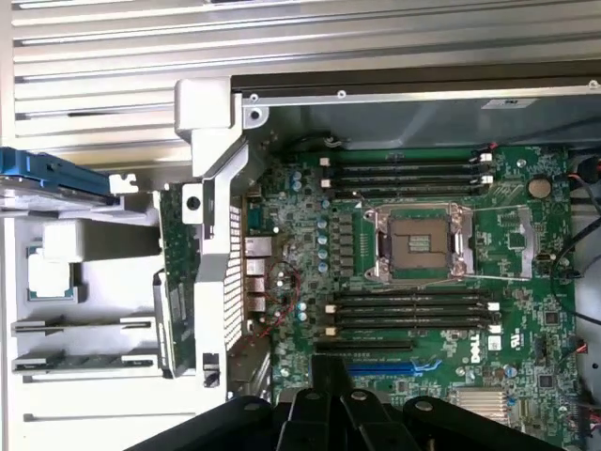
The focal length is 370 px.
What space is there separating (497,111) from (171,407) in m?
0.395

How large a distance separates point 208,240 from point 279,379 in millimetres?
193

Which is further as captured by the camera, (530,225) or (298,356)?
(298,356)

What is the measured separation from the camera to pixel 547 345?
0.342m

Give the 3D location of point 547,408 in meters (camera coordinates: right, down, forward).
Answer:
(0.231, 0.166, 0.340)

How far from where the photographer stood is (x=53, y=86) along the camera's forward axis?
39.8 cm

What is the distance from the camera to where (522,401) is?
0.341 meters

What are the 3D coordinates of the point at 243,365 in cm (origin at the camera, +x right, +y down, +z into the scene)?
(-4.2, 10.2, 27.8)

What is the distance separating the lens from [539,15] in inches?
14.26

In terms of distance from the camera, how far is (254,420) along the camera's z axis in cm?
9.6

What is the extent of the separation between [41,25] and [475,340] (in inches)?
22.03

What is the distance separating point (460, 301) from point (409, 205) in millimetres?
102

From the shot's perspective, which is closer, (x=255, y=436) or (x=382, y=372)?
(x=255, y=436)

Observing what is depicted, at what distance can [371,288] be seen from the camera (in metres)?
0.353

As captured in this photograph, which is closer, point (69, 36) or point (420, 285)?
point (420, 285)

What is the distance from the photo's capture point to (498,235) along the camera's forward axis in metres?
0.349

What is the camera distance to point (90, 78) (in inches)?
15.58
